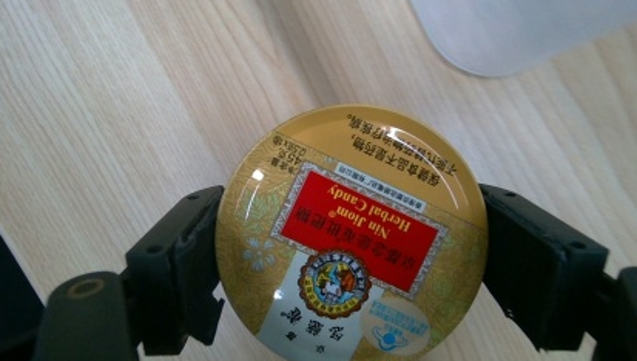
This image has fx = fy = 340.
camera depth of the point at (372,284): 8.1 centimeters
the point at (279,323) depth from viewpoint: 8.2 centimeters
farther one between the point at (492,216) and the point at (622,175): The point at (622,175)
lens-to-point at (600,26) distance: 13.2 centimeters
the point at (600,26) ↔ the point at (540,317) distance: 12.7 centimeters
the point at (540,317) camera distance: 6.9 centimeters
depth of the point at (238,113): 12.6 centimeters
